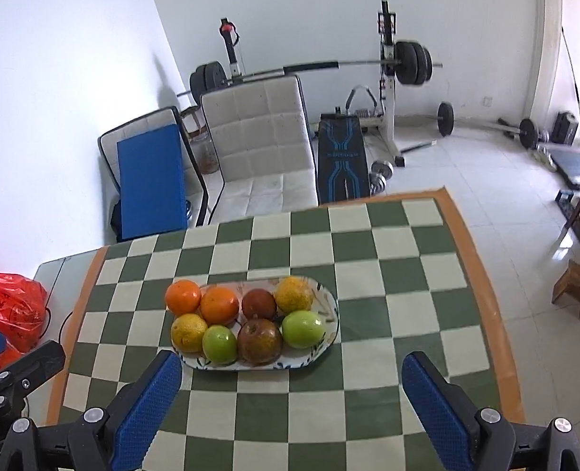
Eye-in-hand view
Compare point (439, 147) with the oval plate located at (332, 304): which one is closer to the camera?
oval plate located at (332, 304)
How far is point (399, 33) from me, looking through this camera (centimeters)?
164.4
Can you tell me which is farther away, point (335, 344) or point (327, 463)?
point (335, 344)
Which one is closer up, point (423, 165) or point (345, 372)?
point (345, 372)
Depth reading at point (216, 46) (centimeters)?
175.9
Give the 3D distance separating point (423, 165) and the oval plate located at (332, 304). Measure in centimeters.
174.7
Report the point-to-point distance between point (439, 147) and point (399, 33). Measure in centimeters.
92.7
